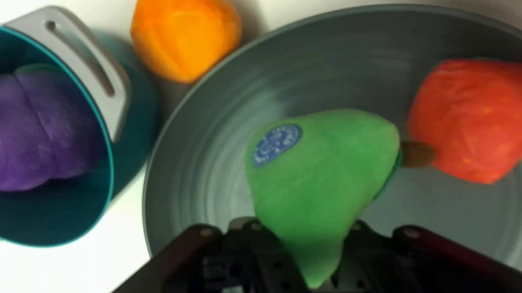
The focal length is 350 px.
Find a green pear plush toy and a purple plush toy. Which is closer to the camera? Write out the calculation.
Green pear plush toy: at (319, 153), depth ≈ 12.9 cm
Purple plush toy: at (18, 134), depth ≈ 17.7 cm
Comparison: 12.9 < 17.7
Closer to the camera: green pear plush toy
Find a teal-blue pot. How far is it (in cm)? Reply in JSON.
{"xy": [46, 213], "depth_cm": 20.8}
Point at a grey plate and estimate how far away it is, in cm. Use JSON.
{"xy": [196, 181], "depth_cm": 23.2}
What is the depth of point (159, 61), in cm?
17.7
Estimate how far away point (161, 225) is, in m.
0.232
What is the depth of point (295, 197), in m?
0.128
